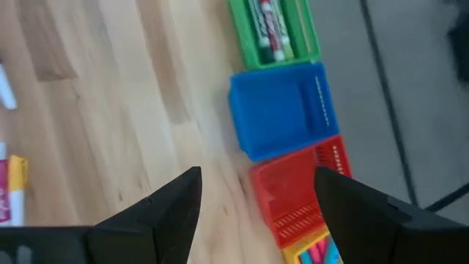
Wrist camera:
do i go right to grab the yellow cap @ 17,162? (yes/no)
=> no
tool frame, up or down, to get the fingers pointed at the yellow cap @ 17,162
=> The gripper should go down.
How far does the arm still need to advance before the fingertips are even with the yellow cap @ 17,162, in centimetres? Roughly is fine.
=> Close to 13 centimetres.
